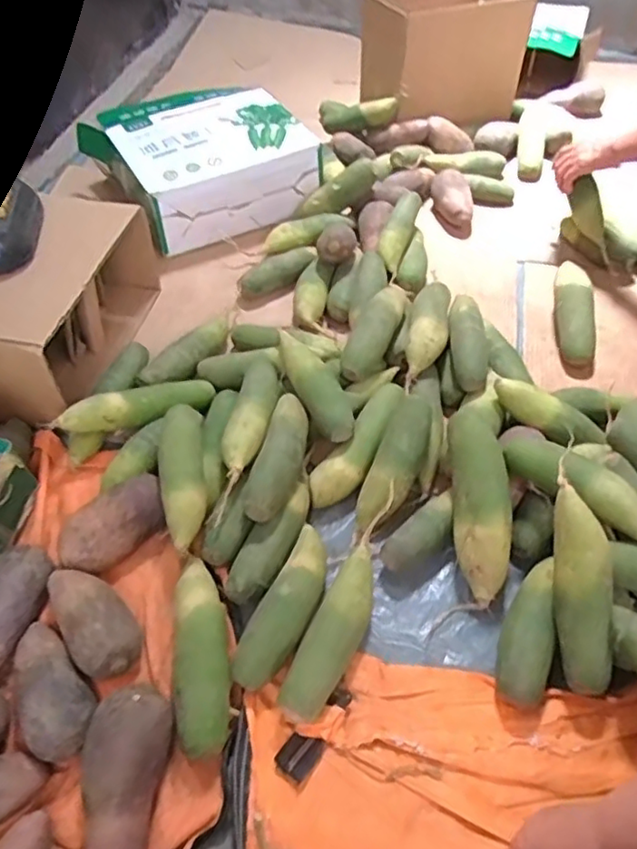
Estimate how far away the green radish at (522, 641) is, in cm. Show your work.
Endpoints: (543, 559), (519, 706)
Real span ≈ 16.7 cm
Span in the image = √((543 - 519)² + (706 - 559)²) = 149 px
Focal length ≈ 630 px
Distance = focal length × real span / span in the image = 630 × 16.7 / 149 = 70.6 cm
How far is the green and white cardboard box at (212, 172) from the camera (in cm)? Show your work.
Endpoints: (78, 147), (319, 147)
Real span ≈ 48.8 cm
Span in the image = 319 - 78 = 241 px
Distance = focal length × real span / span in the image = 630 × 48.8 / 241 = 127.6 cm
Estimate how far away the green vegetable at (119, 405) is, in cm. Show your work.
Endpoints: (43, 425), (214, 397)
Real span ≈ 24.6 cm
Span in the image = √((214 - 43)² + (425 - 397)²) = 173 px
Distance = focal length × real span / span in the image = 630 × 24.6 / 173 = 89.6 cm
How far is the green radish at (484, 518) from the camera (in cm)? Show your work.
Endpoints: (474, 403), (486, 607)
Real span ≈ 24.1 cm
Span in the image = √((486 - 474)² + (607 - 403)²) = 204 px
Distance = focal length × real span / span in the image = 630 × 24.1 / 204 = 74.4 cm
